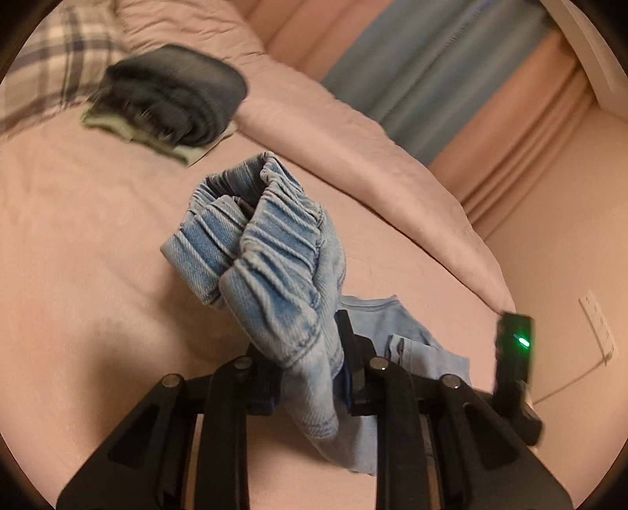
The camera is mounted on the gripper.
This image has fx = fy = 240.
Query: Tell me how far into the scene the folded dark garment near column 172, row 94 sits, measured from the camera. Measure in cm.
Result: 17.6 centimeters
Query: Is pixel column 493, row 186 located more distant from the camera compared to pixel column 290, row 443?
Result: yes
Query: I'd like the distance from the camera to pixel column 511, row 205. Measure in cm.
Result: 120.3 centimeters
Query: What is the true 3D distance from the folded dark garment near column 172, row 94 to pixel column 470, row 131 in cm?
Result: 135.1 centimeters
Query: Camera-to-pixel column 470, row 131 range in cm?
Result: 96.0 centimeters
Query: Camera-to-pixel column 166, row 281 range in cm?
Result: 16.1 centimeters
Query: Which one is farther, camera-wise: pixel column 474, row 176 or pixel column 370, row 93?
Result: pixel column 474, row 176
